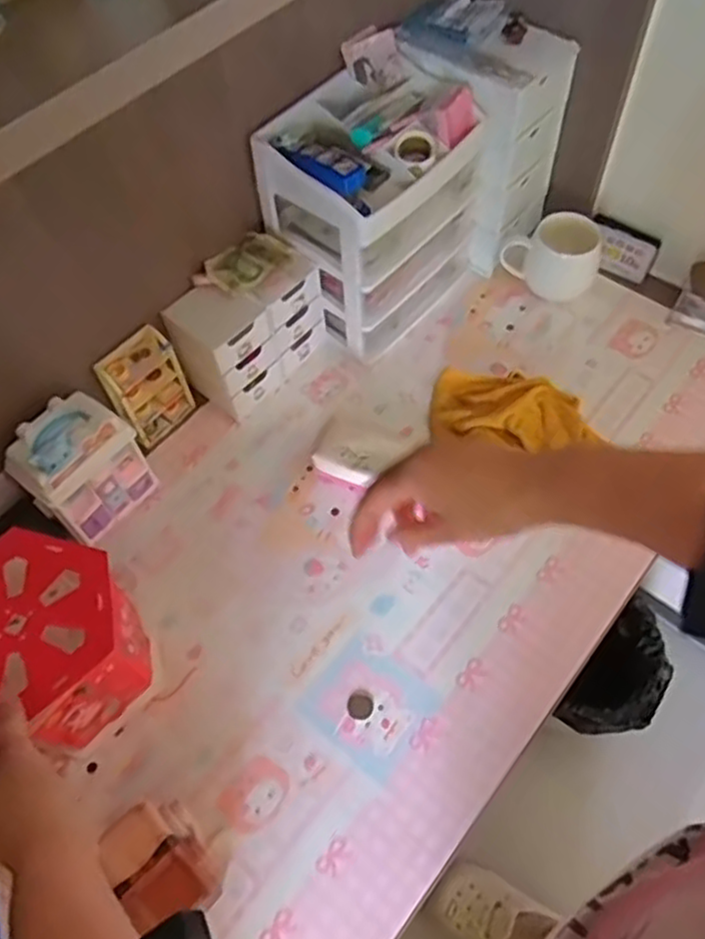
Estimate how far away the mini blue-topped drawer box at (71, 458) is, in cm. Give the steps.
Opposite edges: (37, 416), (129, 512)
Real size: about 13.4 cm
Size in the image = sqrt((129 - 37)^2 + (512 - 416)^2) = 133 px
Focal length: about 710 px
Depth = focal length * real size / size in the image = 710 * 13.4 / 133 = 71.5 cm
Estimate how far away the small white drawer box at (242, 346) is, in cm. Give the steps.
Opposite edges: (184, 373), (318, 269)
Real size: about 19.4 cm
Size in the image = sqrt((318 - 184)^2 + (373 - 269)^2) = 170 px
Depth = focal length * real size / size in the image = 710 * 19.4 / 170 = 81.0 cm
